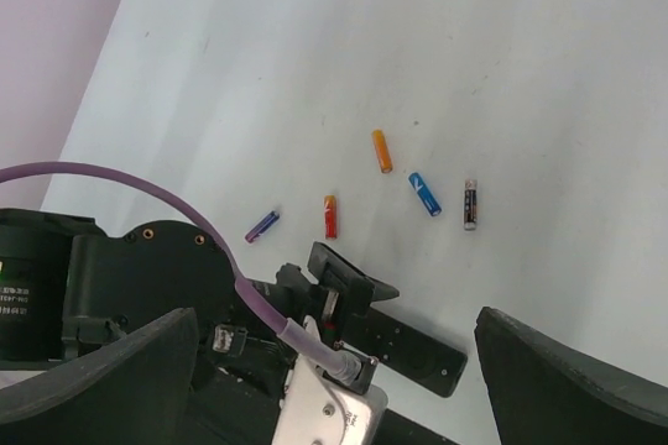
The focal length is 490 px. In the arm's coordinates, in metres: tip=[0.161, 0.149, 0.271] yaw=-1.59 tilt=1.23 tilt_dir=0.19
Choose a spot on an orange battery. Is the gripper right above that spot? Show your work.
Orange battery: pixel (381, 151)
Where the gripper would land: (509, 363)
Offset right in the picture: about -0.091 m
Offset up in the picture: about 0.194 m
Picture right, in the arm's axes = (cos(yaw), sin(yaw)) = (cos(-1.59), sin(-1.59)) = (-0.019, -1.000)
Picture up, in the arm's axes = (-sin(yaw), cos(yaw)) = (1.000, -0.019)
Move = offset right * picture right + offset up * picture up = -0.091 * (-0.019, -1.000) + 0.194 * (1.000, -0.019) = (0.196, 0.087) m
Target = tip + move = (0.161, 0.149) + (0.196, 0.087) = (0.357, 0.236) m
Length of the move = sqrt(0.196^2 + 0.087^2) = 0.214 m
Lined up (within 0.02 m)? 0.214 >= 0.02, so no
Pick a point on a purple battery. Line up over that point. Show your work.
Purple battery: pixel (272, 219)
Where the gripper would land: (509, 363)
Offset right in the picture: about -0.217 m
Offset up in the picture: about 0.154 m
Picture right, in the arm's axes = (cos(yaw), sin(yaw)) = (cos(-1.59), sin(-1.59)) = (-0.019, -1.000)
Picture up, in the arm's axes = (-sin(yaw), cos(yaw)) = (1.000, -0.019)
Move = offset right * picture right + offset up * picture up = -0.217 * (-0.019, -1.000) + 0.154 * (1.000, -0.019) = (0.158, 0.214) m
Target = tip + move = (0.161, 0.149) + (0.158, 0.214) = (0.319, 0.363) m
Length of the move = sqrt(0.158^2 + 0.214^2) = 0.266 m
Lined up before the move (within 0.02 m)? 0.266 >= 0.02, so no
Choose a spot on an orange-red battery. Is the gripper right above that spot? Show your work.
Orange-red battery: pixel (329, 202)
Where the gripper would land: (509, 363)
Offset right in the picture: about -0.149 m
Offset up in the picture: about 0.158 m
Picture right, in the arm's axes = (cos(yaw), sin(yaw)) = (cos(-1.59), sin(-1.59)) = (-0.019, -1.000)
Picture up, in the arm's axes = (-sin(yaw), cos(yaw)) = (1.000, -0.019)
Move = offset right * picture right + offset up * picture up = -0.149 * (-0.019, -1.000) + 0.158 * (1.000, -0.019) = (0.161, 0.146) m
Target = tip + move = (0.161, 0.149) + (0.161, 0.146) = (0.322, 0.295) m
Length of the move = sqrt(0.161^2 + 0.146^2) = 0.217 m
Lined up (within 0.02 m)? 0.217 >= 0.02, so no
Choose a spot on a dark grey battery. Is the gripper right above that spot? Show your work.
Dark grey battery: pixel (470, 204)
Where the gripper would land: (509, 363)
Offset right in the picture: about -0.015 m
Offset up in the picture: about 0.126 m
Picture right, in the arm's axes = (cos(yaw), sin(yaw)) = (cos(-1.59), sin(-1.59)) = (-0.019, -1.000)
Picture up, in the arm's axes = (-sin(yaw), cos(yaw)) = (1.000, -0.019)
Move = offset right * picture right + offset up * picture up = -0.015 * (-0.019, -1.000) + 0.126 * (1.000, -0.019) = (0.126, 0.013) m
Target = tip + move = (0.161, 0.149) + (0.126, 0.013) = (0.287, 0.162) m
Length of the move = sqrt(0.126^2 + 0.013^2) = 0.127 m
Lined up (within 0.02 m)? 0.127 >= 0.02, so no
